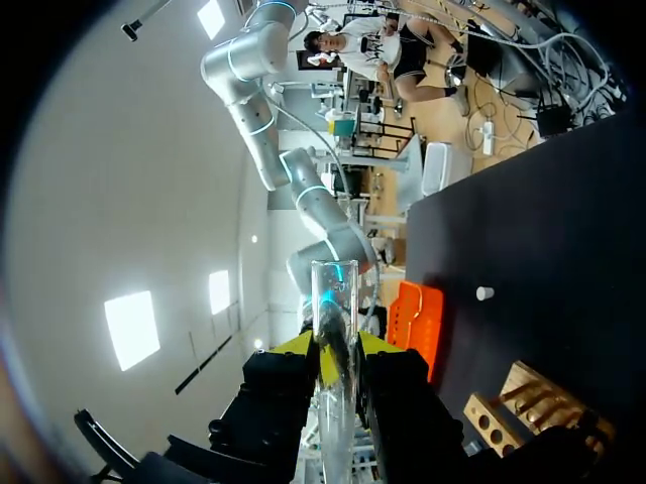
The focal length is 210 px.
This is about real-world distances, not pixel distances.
Straight-line distance, the spot at (478, 275) to the spot at (231, 201): 373cm.
From the camera's viewpoint, the farther of the spot at (421, 254) and the spot at (470, 277) is the spot at (421, 254).
The spot at (231, 201) sits 332cm from the camera.
The depth of the spot at (385, 108) is 332cm.
The spot at (245, 219) has a depth from the camera of 385cm.
The camera's distance to the spot at (466, 309) comes out to 35cm.
